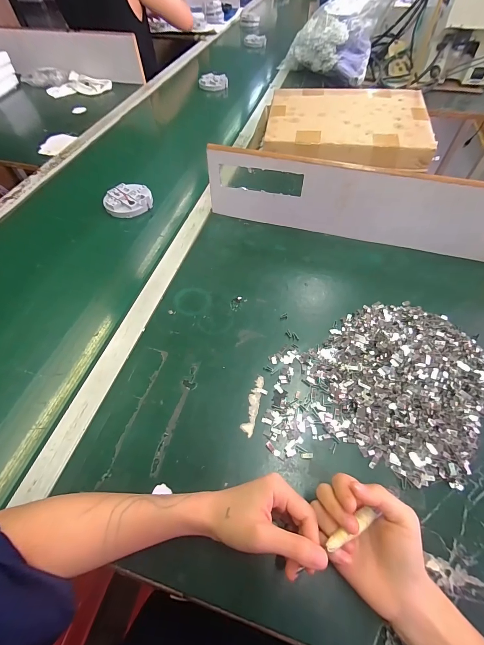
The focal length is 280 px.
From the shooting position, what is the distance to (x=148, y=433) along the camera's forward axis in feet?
1.180

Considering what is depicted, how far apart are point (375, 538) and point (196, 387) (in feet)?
0.830

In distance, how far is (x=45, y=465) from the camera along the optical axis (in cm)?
33.8

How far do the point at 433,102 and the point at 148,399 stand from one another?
4.194 feet

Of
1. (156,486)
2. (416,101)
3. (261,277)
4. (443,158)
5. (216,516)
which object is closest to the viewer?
(216,516)

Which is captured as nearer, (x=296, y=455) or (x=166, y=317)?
(x=296, y=455)

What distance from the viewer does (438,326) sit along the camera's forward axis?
1.416 ft

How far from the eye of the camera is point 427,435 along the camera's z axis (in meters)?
0.340

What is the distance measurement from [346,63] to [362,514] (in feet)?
4.144

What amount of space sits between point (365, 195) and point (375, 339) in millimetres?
261

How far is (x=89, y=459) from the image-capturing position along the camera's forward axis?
0.345m

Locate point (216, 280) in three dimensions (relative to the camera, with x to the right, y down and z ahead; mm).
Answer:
(-46, -74, 501)

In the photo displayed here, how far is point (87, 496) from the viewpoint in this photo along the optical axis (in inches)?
11.57

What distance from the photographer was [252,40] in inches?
52.08

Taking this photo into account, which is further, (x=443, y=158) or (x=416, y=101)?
(x=443, y=158)

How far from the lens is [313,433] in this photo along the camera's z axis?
0.358 m

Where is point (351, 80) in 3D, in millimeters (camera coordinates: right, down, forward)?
(369, -816, 956)

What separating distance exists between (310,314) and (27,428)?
0.594m

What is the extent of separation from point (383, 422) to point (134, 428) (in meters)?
0.315

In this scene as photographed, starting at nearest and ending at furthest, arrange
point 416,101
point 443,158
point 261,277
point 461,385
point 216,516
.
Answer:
point 216,516 → point 461,385 → point 261,277 → point 416,101 → point 443,158

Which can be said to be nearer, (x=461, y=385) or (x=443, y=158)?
(x=461, y=385)

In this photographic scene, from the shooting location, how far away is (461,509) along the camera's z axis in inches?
12.35

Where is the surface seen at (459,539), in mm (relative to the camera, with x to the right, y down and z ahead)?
(229, 228, 299)
